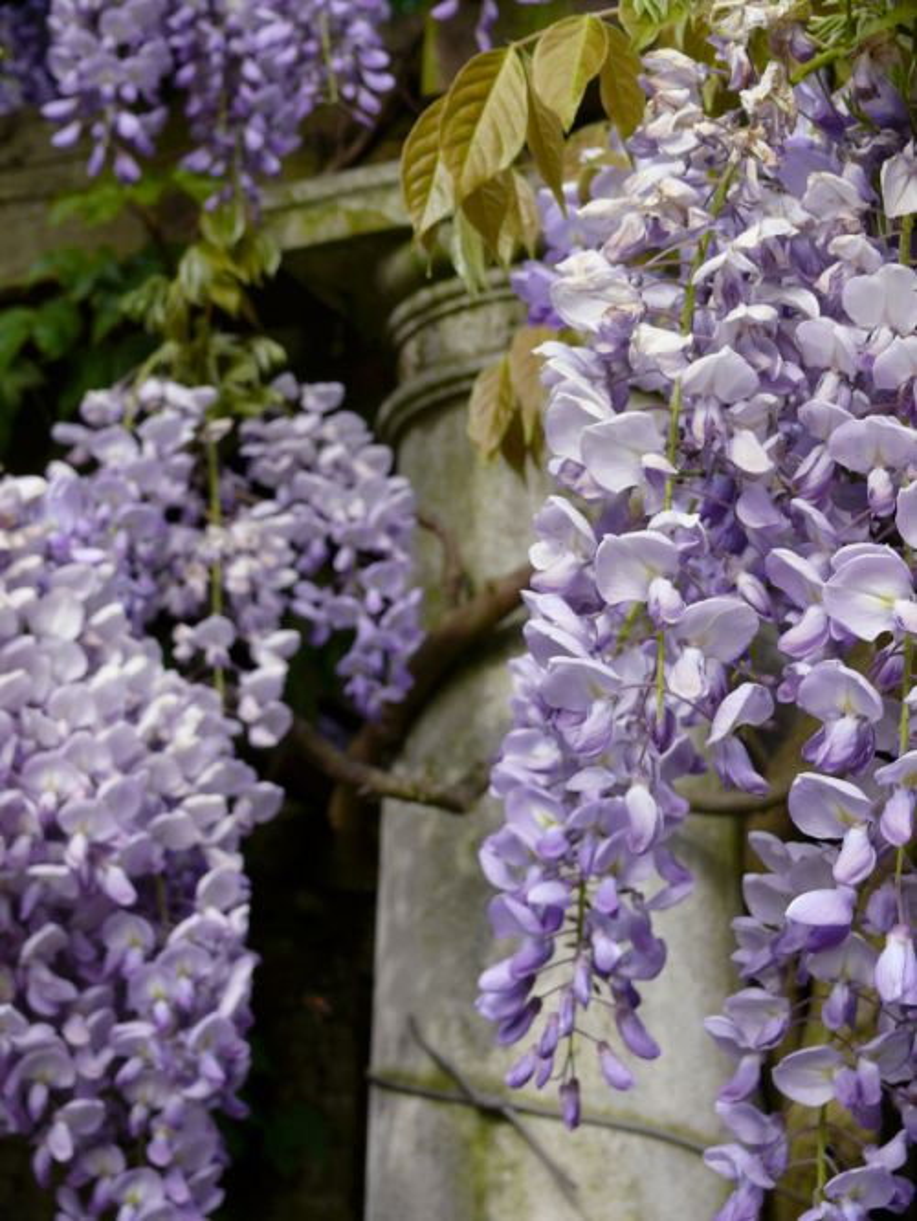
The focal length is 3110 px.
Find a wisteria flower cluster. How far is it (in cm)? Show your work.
Pixel: (254, 538)
Opposite edges: (92, 395), (408, 673)
Apparent span = √((408 - 92)² + (673 - 395)²) = 421 px
Physical span ≈ 20.3 cm
Distance from the camera = focal length · physical span / apparent span = 3110 · 20.3 / 421 = 150.0 cm
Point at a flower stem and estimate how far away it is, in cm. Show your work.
Pixel: (217, 558)
Opposite edges: (211, 439), (220, 699)
Apparent span = √((220 - 211)² + (699 - 439)²) = 260 px
Physical span ≈ 12.5 cm
Distance from the camera = focal length · physical span / apparent span = 3110 · 12.5 / 260 = 149.5 cm
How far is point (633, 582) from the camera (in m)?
0.954
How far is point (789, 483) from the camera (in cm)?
97.6
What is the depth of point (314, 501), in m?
1.523
